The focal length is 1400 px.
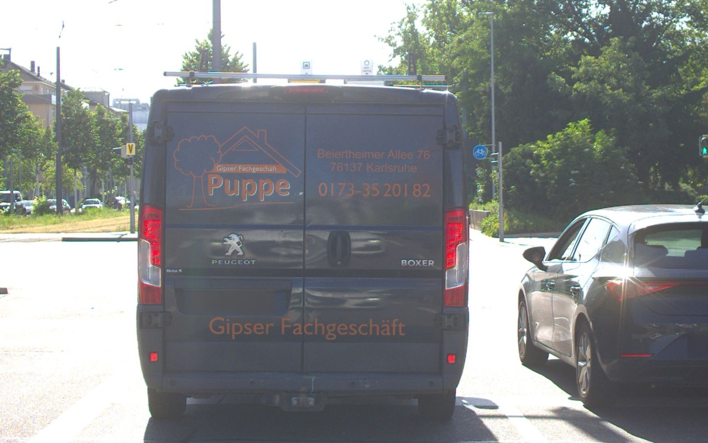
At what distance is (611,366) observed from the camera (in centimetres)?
940

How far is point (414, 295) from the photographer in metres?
8.23

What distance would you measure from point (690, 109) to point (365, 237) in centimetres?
5787

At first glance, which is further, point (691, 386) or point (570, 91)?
point (570, 91)

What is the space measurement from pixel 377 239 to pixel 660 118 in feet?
195

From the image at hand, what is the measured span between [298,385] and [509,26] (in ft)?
193

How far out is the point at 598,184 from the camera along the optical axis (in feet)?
173

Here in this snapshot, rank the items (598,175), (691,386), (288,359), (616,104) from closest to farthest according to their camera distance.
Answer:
1. (288,359)
2. (691,386)
3. (598,175)
4. (616,104)

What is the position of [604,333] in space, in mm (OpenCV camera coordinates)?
(1723, 765, 9602)

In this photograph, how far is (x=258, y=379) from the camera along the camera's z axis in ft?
27.1

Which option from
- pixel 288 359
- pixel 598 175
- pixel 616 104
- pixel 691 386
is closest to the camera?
pixel 288 359

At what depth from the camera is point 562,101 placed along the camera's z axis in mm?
59251

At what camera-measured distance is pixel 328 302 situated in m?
8.22

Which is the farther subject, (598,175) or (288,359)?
(598,175)

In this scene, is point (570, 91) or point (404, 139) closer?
point (404, 139)

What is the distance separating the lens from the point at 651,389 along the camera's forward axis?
9.18 meters

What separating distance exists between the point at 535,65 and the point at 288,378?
5374cm

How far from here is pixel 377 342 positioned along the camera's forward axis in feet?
27.1

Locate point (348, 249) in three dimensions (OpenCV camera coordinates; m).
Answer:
(-0.03, 0.16, 8.20)

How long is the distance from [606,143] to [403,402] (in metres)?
45.5

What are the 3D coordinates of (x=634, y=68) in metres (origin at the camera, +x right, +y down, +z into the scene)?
(11.44, -6.20, 56.96)

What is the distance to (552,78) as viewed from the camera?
60.3 m

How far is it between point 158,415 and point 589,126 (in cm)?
4579
